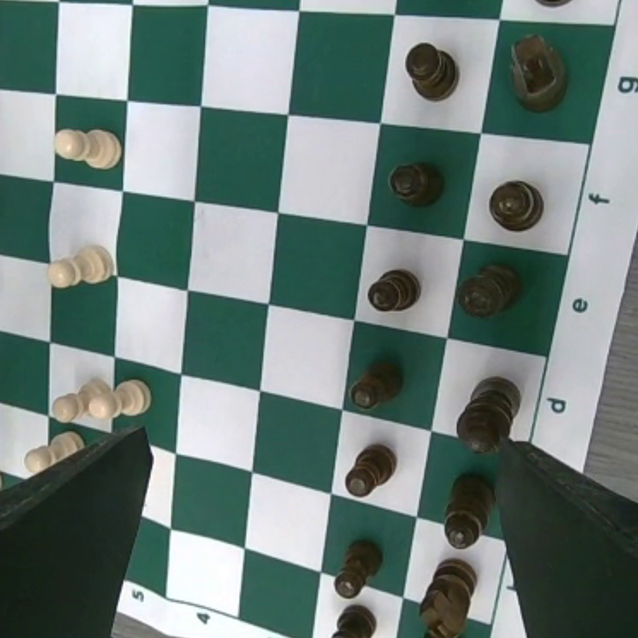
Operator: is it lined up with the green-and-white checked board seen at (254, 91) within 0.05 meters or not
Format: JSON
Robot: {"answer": true}
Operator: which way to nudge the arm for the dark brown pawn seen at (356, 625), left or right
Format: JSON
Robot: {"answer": "right"}
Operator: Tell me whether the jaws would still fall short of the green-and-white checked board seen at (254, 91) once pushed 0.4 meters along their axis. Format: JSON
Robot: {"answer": false}
